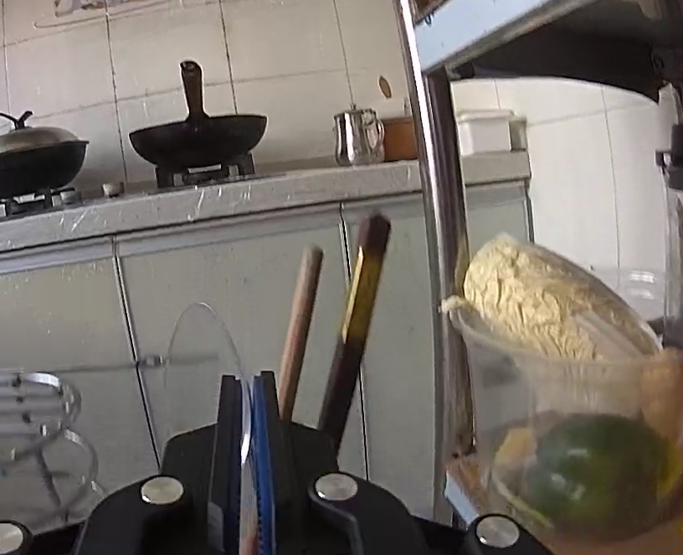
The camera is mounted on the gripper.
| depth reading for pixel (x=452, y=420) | 461 millimeters |
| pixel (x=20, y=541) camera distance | 59 millimeters |
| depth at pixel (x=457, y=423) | 458 millimeters |
